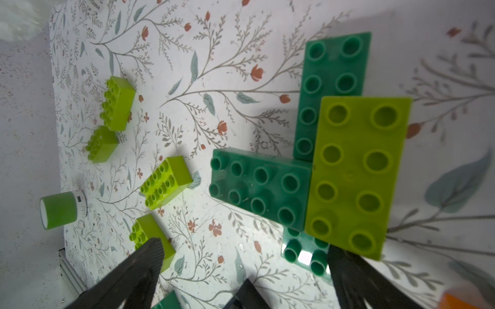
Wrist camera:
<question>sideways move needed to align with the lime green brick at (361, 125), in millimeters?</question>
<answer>46 right</answer>
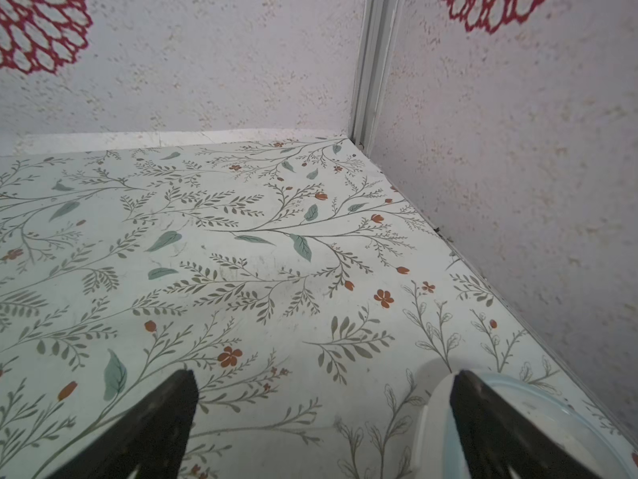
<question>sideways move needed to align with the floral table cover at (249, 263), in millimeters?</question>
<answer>72 left</answer>
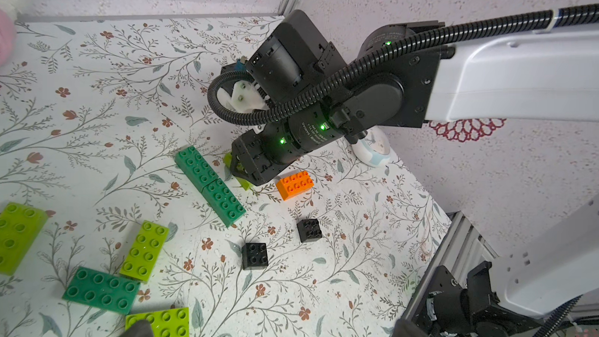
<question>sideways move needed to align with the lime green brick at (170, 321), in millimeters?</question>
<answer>118 left</answer>
